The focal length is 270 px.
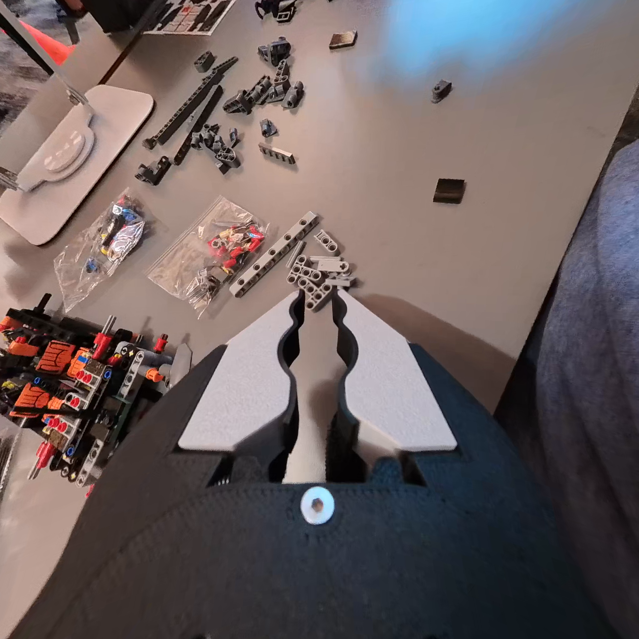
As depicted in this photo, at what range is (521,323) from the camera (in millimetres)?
146

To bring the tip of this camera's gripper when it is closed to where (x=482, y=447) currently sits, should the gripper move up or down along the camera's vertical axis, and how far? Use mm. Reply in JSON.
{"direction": "down", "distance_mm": 45}

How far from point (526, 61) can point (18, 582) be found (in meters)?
0.52

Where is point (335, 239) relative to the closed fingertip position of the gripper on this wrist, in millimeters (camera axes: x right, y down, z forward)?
(12, -43, 45)

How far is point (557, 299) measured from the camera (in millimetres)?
143

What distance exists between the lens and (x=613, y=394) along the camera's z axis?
0.352 feet

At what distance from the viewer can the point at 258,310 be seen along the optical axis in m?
0.20

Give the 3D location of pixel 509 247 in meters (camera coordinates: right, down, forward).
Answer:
(0.113, -0.043, 0.160)

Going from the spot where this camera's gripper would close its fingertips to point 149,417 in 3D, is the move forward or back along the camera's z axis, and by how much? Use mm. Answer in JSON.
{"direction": "back", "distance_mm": 82}

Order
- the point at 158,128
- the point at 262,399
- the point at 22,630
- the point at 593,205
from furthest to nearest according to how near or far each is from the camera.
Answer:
the point at 158,128 → the point at 593,205 → the point at 262,399 → the point at 22,630

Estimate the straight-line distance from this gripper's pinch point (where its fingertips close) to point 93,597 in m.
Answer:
0.13

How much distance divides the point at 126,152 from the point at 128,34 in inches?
10.57

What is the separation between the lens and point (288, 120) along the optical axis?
25.0 cm

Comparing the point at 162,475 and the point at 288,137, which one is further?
the point at 288,137

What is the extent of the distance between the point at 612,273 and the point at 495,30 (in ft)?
0.75

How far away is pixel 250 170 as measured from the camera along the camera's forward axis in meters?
0.24

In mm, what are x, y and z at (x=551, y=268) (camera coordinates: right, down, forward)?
(130, -29, 150)

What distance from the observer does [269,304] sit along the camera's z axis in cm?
19.7

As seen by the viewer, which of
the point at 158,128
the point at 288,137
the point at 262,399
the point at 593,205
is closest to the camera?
the point at 262,399

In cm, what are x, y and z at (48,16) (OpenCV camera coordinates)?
(-294.4, -329.1, 290.8)

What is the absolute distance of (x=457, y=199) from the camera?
174mm

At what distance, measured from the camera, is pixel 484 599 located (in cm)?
3.9

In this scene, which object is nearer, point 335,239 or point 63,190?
point 335,239

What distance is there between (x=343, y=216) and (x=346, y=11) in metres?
0.25

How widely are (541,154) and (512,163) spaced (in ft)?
0.06

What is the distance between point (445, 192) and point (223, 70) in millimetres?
301

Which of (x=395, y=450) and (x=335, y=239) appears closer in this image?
(x=395, y=450)
